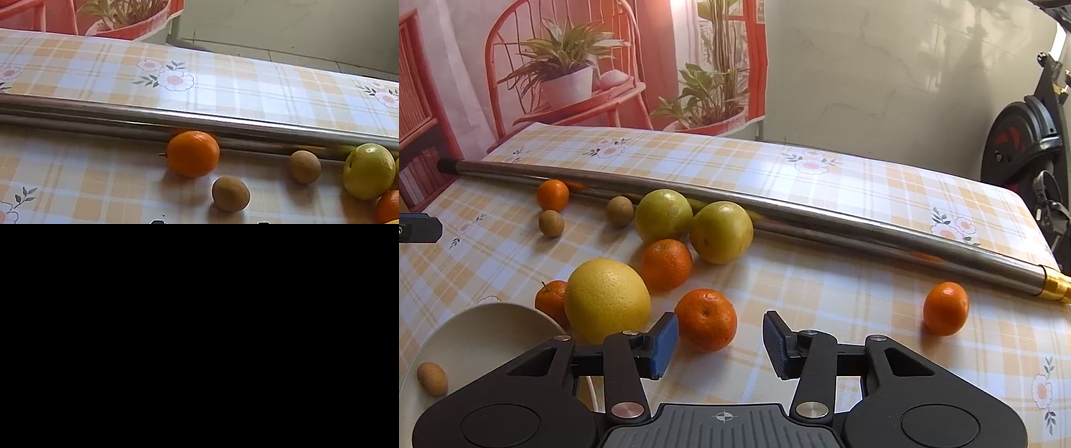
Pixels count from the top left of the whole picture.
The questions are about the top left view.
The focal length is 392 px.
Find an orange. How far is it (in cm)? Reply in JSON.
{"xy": [194, 154], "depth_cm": 29.1}
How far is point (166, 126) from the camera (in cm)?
31.8
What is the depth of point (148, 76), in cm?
40.7
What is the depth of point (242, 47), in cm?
146.8
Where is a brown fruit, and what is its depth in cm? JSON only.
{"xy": [230, 194], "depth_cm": 27.7}
